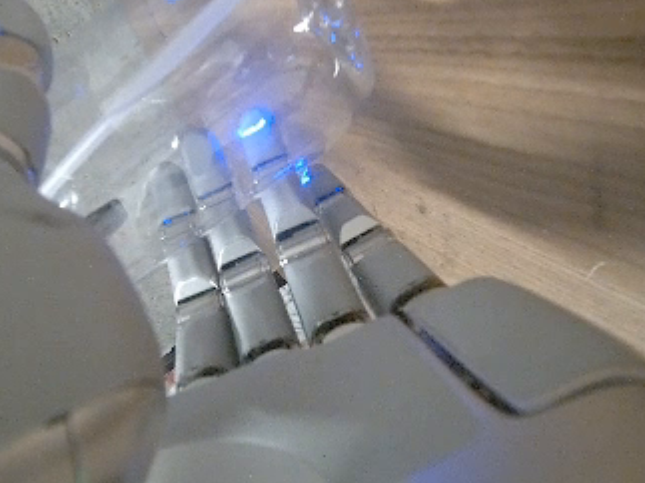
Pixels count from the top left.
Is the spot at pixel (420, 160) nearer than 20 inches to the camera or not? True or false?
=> True.
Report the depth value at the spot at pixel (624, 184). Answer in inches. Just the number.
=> 5.3
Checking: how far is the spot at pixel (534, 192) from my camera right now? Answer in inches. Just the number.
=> 6.5
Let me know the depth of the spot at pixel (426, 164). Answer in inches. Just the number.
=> 8.2
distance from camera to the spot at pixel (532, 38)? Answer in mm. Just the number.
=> 130
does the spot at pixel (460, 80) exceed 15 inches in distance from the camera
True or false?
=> False.
